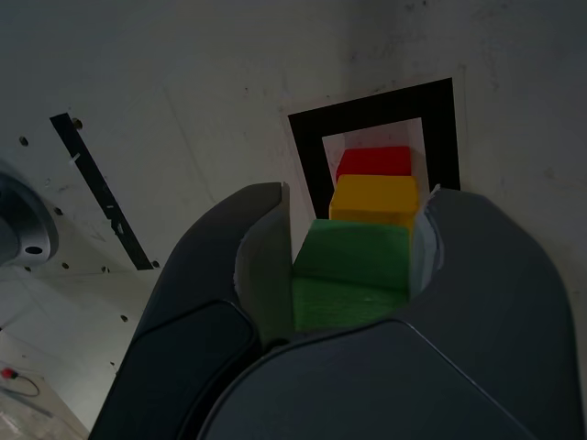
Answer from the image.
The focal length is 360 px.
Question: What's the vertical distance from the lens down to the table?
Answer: It's 22.4 cm up.

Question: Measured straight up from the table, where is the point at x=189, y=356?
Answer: Its height is 18.8 cm.

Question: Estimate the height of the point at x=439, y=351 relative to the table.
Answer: It's 18.1 cm up.

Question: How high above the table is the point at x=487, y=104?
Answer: Its height is 0.0 cm.

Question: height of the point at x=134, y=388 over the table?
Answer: It's 19.5 cm up.

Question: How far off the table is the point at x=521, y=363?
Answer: It's 18.1 cm up.

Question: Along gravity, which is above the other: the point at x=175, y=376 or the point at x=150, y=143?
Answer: It's the point at x=175, y=376.

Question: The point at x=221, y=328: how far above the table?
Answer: It's 18.1 cm up.

